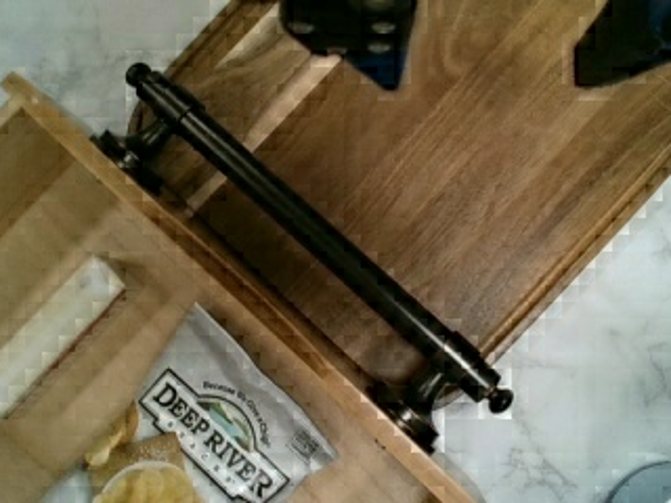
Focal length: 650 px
**Please give distance of the spot at (126,378) from the chip bag @ (212,430).**
~8.0cm

**Distance of the spot at (292,168) from the lens?**
~46.0cm

**the long black bar handle @ (315,237) further than 93cm from cam
Reply YES or NO.**
NO

**distance camera the drawer @ (32,315)**
~44.9cm

**Depth estimate for the spot at (651,227), please.**
~43.5cm

